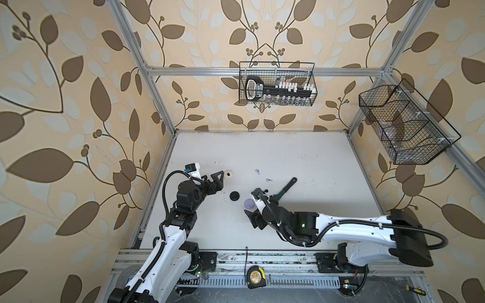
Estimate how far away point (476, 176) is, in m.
0.54
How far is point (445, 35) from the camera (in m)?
0.67
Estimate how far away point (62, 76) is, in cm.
54.6
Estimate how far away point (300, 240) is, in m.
0.54
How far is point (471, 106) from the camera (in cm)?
57.5
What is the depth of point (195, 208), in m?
0.65
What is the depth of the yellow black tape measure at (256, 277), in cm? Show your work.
Real size ≈ 7.4 cm
Endpoints: (246, 277), (266, 277)
Apparent size = 266 − 246 = 20 px
Focal length ≈ 190 px
Depth = focal length × real size / apparent size = 190 × 7.4 / 20 = 70.3 cm
